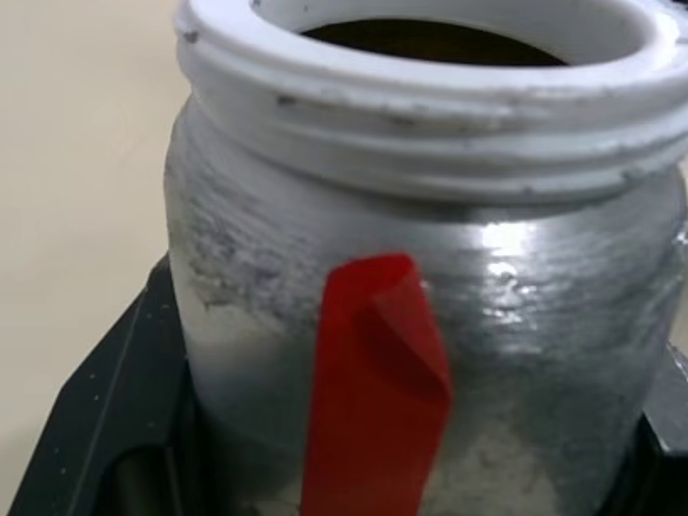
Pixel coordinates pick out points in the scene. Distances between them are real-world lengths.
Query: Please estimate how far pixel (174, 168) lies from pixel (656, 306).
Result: 44 millimetres
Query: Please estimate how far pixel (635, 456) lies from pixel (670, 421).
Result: 5 millimetres
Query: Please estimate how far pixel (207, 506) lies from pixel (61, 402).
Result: 18 millimetres
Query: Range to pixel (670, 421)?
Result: 64 millimetres
